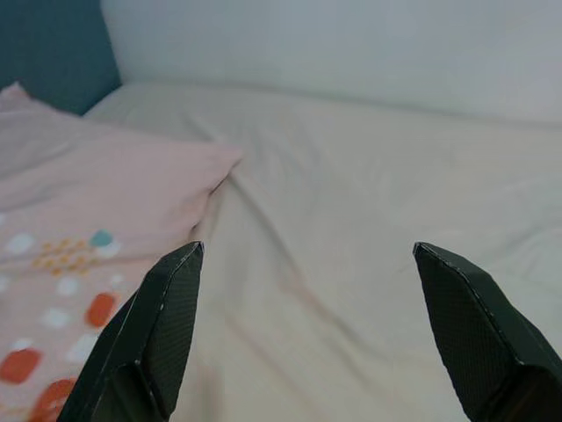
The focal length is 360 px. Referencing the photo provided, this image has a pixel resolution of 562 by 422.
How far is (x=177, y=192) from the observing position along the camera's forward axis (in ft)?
1.696

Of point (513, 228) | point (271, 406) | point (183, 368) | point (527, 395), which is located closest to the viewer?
point (527, 395)

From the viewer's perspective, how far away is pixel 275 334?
1.381 feet

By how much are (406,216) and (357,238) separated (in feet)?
0.336

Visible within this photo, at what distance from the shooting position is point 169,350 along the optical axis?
0.080 metres

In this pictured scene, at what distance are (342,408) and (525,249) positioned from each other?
38.1 centimetres

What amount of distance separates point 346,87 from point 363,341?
635 millimetres

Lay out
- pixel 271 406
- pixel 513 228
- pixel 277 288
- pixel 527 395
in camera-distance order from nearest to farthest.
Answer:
pixel 527 395 < pixel 271 406 < pixel 277 288 < pixel 513 228

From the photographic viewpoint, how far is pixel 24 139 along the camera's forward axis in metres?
0.498

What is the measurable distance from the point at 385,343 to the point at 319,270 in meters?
0.126

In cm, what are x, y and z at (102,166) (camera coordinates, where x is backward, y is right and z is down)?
(-48.1, -24.5, -5.4)

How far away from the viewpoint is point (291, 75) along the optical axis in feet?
2.843

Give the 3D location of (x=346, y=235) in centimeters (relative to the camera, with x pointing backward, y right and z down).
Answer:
(-54.3, 9.8, 4.4)

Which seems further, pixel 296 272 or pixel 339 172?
pixel 339 172

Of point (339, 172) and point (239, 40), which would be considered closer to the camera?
point (339, 172)

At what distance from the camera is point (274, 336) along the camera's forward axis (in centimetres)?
41.9

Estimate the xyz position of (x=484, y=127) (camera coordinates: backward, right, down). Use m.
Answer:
(-0.819, 0.467, -0.183)

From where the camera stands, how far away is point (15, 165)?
0.448 m

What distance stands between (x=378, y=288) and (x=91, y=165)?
419 millimetres

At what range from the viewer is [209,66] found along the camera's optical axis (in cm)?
88.6

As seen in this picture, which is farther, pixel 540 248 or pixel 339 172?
pixel 339 172

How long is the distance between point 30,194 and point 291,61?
63.1 cm

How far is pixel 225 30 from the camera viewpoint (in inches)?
32.57
